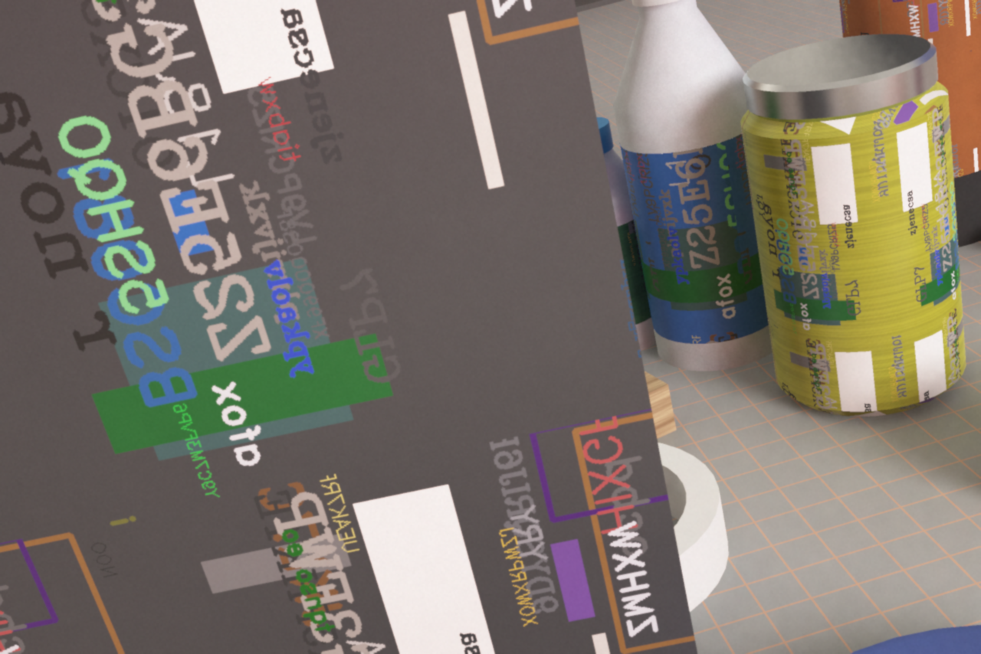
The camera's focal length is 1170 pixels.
Which would the camera see as farther away: the spot at (936, 33) or the jar at (856, 222)? the spot at (936, 33)
From the camera, how far is the spot at (375, 417)? 286 millimeters
When you look at this picture and think about how far things are from the camera, which would you say is nearer, the spot at (585, 590) or the spot at (651, 145)? the spot at (585, 590)
Next: the spot at (621, 182) or the spot at (693, 573), which is closer to the camera? the spot at (693, 573)
Depth reading at the spot at (148, 356)? 278 millimeters
How long would a straight line from the spot at (585, 590) to the jar at (856, 222) be? 223 millimeters
What is the Euclidean distance between the spot at (148, 356) and the spot at (693, 573)? 217 millimeters
